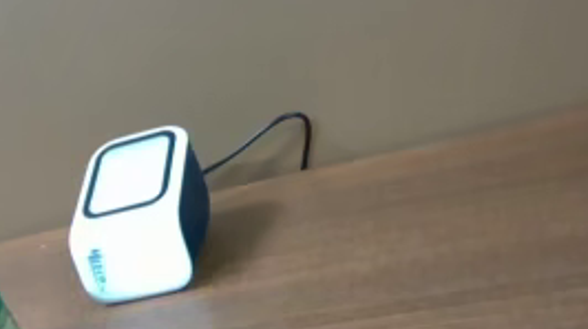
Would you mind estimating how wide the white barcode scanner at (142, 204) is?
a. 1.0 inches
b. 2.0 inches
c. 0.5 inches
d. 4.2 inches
d

